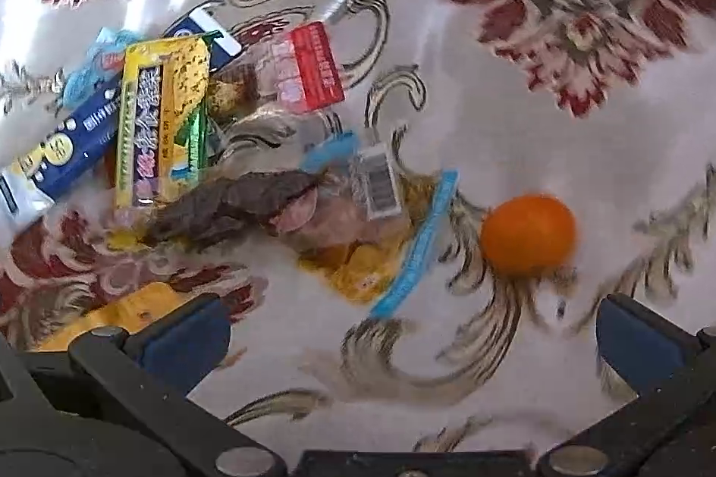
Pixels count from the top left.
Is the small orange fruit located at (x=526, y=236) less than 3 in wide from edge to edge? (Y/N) Y.
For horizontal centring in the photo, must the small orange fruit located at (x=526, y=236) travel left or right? left
